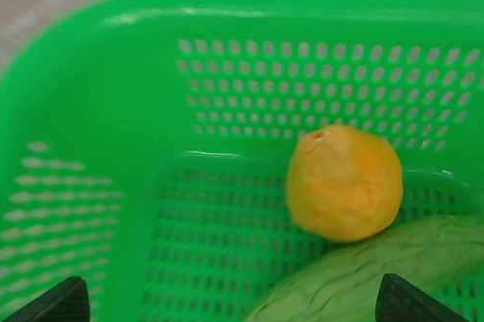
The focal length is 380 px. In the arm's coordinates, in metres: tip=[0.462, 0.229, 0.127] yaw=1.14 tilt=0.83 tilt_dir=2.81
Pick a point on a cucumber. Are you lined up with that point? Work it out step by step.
Cucumber: pixel (328, 300)
Spot straight below the gripper: (253, 300)
Gap right in the picture ≈ 0.032 m
Gap up in the picture ≈ -0.001 m
Picture right, in the arm's axes = (cos(yaw), sin(yaw)) = (cos(1.14), sin(1.14)) = (0.418, 0.909)
Picture up, in the arm's axes = (-sin(yaw), cos(yaw)) = (-0.909, 0.418)
Move = gap right · picture right + gap up · picture up = 0.032 · (0.418, 0.909) + (-0.001) · (-0.909, 0.418) = (0.014, 0.029) m
New position = tip + move = (0.462, 0.229) + (0.014, 0.029) = (0.476, 0.258) m
Length of the move = √(0.014² + 0.029²) = 0.032 m
Lined up (within 0.02 m)? 0.032 ≥ 0.02, so no
